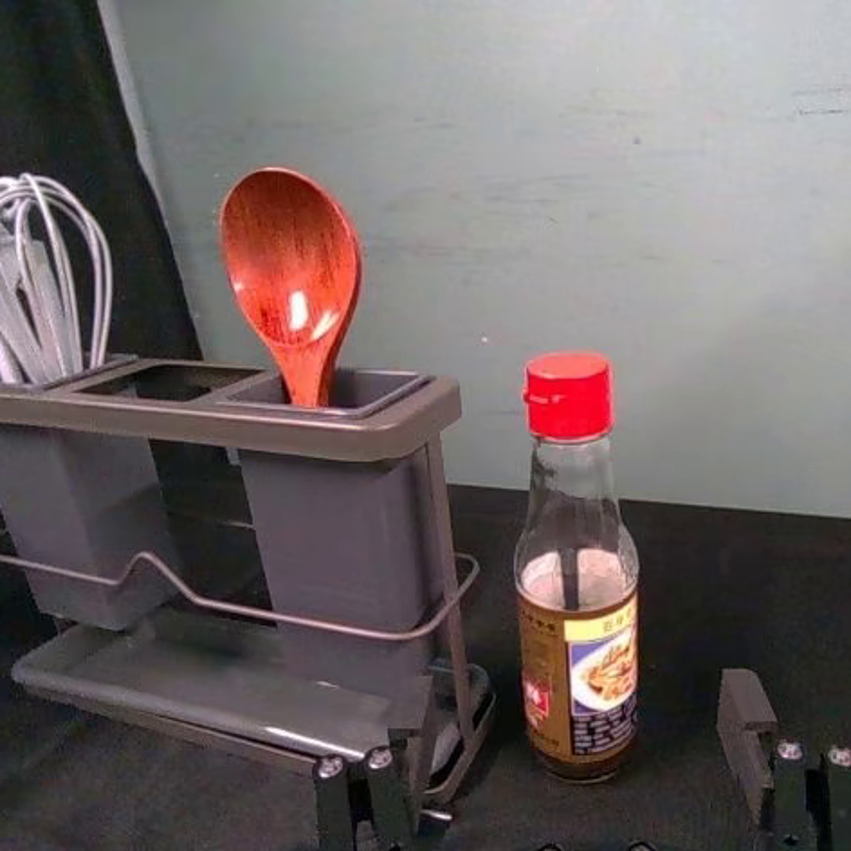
Find the true width of the label located at (579,653).
[A] 4 cm
[B] 10 cm
[C] 7 cm
-> A
Estimate the distance between the camera and the label located at (579,653).
[A] 26 cm
[B] 19 cm
-> A
